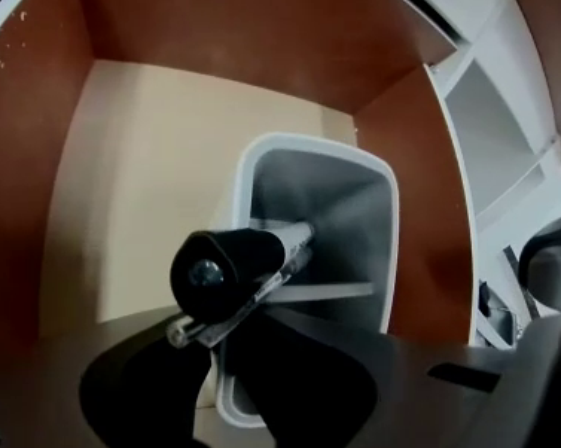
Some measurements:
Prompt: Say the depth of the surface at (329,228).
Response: Around 15.6 cm

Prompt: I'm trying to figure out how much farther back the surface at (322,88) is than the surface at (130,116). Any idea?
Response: Around 6.5 cm

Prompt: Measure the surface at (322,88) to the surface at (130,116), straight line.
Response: Around 17.4 cm

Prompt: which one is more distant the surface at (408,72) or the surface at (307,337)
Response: The surface at (408,72)

